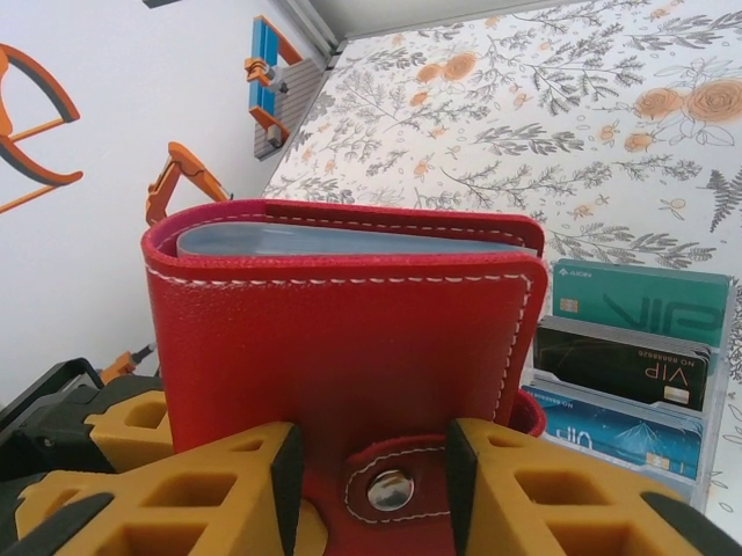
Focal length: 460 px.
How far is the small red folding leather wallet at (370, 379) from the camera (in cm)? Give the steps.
Physical span ≈ 6.8 cm
Opposite edges: (163, 374), (518, 383)
Apparent span = √((518 - 163)² + (383 - 374)²) = 355 px
Distance = focal length × physical span / apparent span = 460 × 6.8 / 355 = 8.8 cm
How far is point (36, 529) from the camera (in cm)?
5.6
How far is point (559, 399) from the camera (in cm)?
26.7
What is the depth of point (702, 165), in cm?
32.6
